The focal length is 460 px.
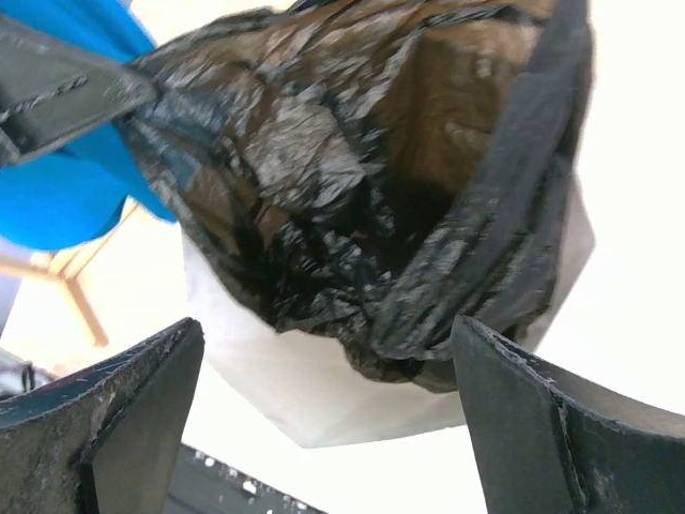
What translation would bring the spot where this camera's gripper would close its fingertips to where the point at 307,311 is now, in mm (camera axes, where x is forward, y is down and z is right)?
(145, 13, -17)

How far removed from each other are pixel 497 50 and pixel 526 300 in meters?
0.118

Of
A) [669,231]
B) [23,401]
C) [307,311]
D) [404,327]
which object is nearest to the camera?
[23,401]

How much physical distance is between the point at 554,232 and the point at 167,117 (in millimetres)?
212

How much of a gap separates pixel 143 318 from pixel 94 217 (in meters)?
0.293

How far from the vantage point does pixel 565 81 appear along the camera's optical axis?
6.49 inches

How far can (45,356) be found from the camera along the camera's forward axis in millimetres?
682

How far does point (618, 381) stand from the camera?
41.7 cm

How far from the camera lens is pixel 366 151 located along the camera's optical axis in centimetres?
26.2

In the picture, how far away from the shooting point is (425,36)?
226 mm

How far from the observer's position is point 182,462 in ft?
1.808

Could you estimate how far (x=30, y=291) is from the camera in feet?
2.392

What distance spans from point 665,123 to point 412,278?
1.400ft

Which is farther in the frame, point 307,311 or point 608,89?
point 608,89

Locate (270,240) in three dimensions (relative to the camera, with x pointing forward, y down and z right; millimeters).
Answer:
(296, -11, -46)

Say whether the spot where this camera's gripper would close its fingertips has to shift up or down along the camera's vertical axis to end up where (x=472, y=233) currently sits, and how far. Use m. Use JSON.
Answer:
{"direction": "up", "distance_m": 0.030}

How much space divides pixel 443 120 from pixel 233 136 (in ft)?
0.389

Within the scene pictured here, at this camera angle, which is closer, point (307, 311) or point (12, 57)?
point (12, 57)

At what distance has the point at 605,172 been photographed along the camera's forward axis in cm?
46.4

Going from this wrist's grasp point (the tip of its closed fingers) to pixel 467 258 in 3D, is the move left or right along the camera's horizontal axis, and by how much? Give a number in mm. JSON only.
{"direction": "right", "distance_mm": 52}

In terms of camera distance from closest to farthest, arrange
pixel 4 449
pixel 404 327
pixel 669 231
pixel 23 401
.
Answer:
pixel 4 449, pixel 23 401, pixel 404 327, pixel 669 231

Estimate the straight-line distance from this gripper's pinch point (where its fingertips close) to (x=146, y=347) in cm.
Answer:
5.8

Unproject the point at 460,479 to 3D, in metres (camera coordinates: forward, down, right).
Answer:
(0.443, 0.214, 0.114)

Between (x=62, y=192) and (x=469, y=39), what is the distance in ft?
1.010

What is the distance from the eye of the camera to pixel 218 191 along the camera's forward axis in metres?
0.273

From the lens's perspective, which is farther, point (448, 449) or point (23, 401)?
point (448, 449)

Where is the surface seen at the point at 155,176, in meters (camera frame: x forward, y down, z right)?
(0.258, -0.045, -0.105)
